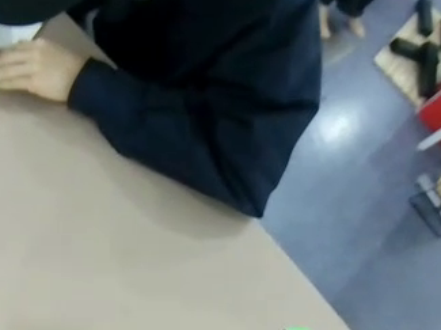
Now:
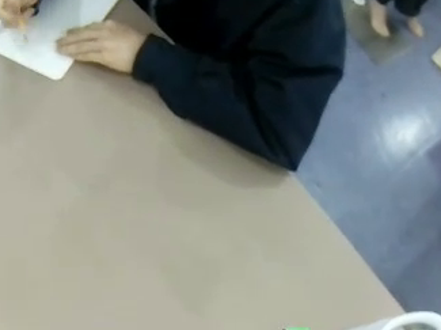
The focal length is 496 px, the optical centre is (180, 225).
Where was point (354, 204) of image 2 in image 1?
[297, 215]
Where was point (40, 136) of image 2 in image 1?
out of view
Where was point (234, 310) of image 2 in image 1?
out of view
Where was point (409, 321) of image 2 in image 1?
out of view
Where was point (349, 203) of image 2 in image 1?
[292, 214]
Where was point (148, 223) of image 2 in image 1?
[92, 287]
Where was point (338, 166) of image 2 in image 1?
hidden
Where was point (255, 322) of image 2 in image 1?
out of view
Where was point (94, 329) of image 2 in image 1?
out of view
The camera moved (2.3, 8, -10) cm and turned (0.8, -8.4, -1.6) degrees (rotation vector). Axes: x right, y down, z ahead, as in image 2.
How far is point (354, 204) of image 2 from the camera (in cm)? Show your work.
Match in image 1: (297, 215)
Lens distortion: too large to triangulate
Estimated depth ≈ 174.8 cm
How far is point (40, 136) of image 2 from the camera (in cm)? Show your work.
Match in image 1: out of view, so can't triangulate
Estimated depth ≈ 68.2 cm
